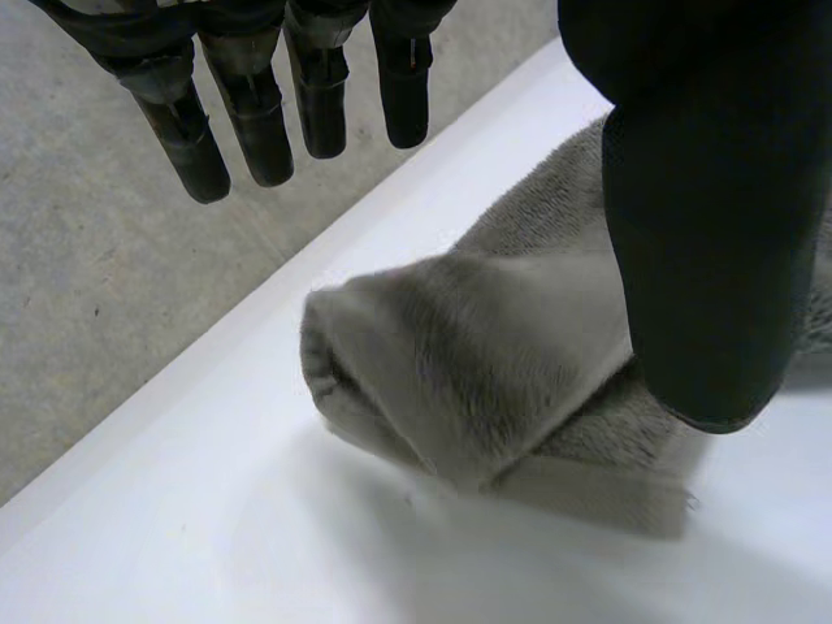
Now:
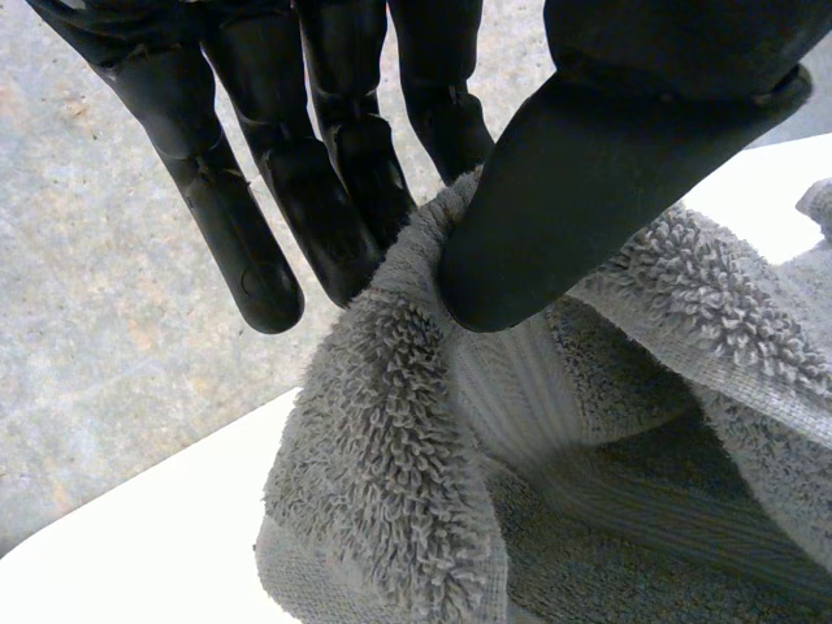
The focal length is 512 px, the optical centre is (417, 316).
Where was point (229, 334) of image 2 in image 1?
[83, 317]
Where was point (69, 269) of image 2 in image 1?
out of view
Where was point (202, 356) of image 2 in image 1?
[58, 348]
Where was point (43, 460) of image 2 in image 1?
out of view
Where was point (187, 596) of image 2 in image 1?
[71, 593]
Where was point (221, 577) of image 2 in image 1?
[105, 563]
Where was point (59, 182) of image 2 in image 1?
out of view
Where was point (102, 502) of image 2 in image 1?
out of view
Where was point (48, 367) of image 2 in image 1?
out of view
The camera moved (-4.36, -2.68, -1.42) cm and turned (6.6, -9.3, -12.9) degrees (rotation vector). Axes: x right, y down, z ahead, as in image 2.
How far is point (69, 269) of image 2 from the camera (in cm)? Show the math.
In image 1: out of view, so can't triangulate
Estimated depth ≈ 58.2 cm
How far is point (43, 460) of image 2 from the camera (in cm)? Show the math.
In image 1: out of view, so can't triangulate
Estimated depth ≈ 59.2 cm
